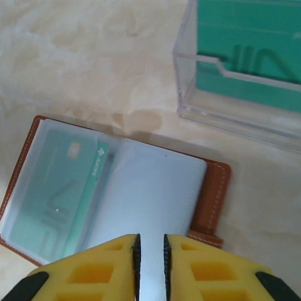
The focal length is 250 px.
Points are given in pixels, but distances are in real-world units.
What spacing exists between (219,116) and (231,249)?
3.12 inches

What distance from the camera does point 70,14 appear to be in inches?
8.83

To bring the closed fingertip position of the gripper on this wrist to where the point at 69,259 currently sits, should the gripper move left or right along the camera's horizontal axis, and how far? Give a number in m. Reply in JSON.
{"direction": "left", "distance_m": 0.024}

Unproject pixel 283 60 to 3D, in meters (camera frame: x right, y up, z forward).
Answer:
(0.065, 0.044, 0.119)

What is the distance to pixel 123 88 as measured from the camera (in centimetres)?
18.6

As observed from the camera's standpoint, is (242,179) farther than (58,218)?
No

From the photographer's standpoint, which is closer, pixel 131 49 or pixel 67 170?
pixel 67 170

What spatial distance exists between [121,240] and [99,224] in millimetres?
70

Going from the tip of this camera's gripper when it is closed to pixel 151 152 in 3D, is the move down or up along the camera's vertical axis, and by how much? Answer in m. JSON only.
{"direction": "up", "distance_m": 0.035}

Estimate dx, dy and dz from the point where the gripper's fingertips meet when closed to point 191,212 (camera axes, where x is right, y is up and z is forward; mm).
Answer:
(21, 2, 41)

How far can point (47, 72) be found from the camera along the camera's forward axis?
0.217 meters

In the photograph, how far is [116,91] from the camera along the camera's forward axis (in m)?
0.187

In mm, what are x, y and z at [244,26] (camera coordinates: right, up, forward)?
(44, 57, 114)

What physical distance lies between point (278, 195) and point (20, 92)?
0.222 metres

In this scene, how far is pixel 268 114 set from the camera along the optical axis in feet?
0.478

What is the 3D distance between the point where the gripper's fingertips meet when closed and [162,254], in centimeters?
4.6

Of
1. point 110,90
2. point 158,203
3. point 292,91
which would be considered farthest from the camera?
point 110,90

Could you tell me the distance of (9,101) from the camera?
0.225 m

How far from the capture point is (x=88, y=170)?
0.536ft

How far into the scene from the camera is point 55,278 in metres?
0.061

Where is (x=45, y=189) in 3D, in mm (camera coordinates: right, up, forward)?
(-74, -28, 173)

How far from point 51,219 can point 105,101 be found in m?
0.093

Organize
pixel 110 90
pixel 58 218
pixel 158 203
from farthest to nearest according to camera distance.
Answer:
1. pixel 110 90
2. pixel 58 218
3. pixel 158 203

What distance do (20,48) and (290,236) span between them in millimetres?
269

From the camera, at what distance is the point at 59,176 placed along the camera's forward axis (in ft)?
0.561

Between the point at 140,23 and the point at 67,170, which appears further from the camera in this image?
the point at 140,23
